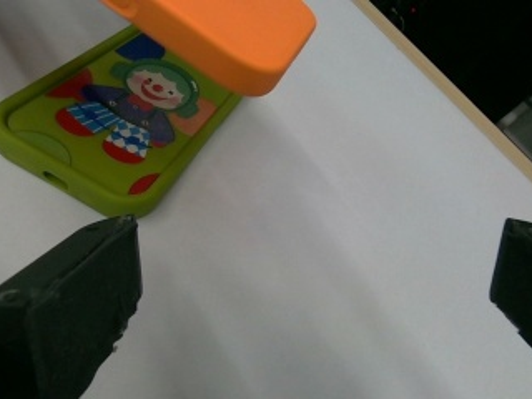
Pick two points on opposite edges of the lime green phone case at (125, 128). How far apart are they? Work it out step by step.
Actual size ≈ 7.6 cm
Edges: (46, 77), (185, 167)
Size in the image = √((185 − 46)² + (167 − 77)²) = 166 px
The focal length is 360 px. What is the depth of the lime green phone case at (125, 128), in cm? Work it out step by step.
Depth = focal length × actual size ÷ size in the image = 360 × 7.6 ÷ 166 = 16.5 cm
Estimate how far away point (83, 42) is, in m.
0.206
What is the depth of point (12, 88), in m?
0.171
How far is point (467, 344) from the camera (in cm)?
20.0
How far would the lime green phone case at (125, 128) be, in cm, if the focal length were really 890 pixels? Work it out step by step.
Depth = focal length × actual size ÷ size in the image = 890 × 7.6 ÷ 166 = 40.7 cm
